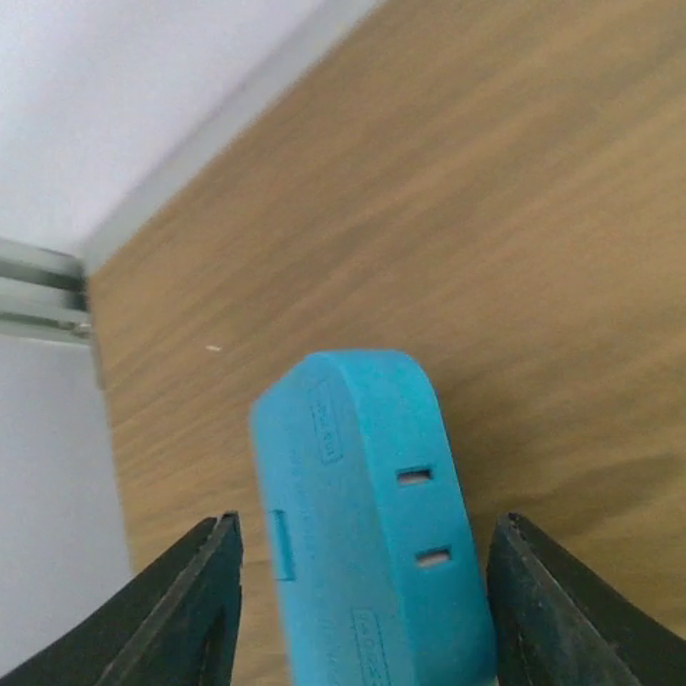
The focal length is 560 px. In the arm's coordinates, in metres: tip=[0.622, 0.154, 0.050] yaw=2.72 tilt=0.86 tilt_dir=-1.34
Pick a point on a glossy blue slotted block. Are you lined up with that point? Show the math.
Glossy blue slotted block: pixel (380, 586)
Where the gripper would land if lowered straight down: (362, 550)
Offset right in the picture ≈ 0.008 m
Offset up in the picture ≈ -0.004 m
Picture right, in the arm's axes = (cos(yaw), sin(yaw)) = (cos(2.72), sin(2.72)) = (-0.912, 0.409)
Picture up, in the arm's axes = (-sin(yaw), cos(yaw)) = (-0.409, -0.912)
Move = offset right × picture right + offset up × picture up = 0.008 × (-0.912, 0.409) + (-0.004) × (-0.409, -0.912) = (-0.006, 0.007) m
New position = tip + move = (0.622, 0.154) + (-0.006, 0.007) = (0.616, 0.161) m
Length of the move = √((-0.006)² + 0.007²) = 0.009 m
Lined up (within 0.02 m)? 0.009 < 0.02, so yes
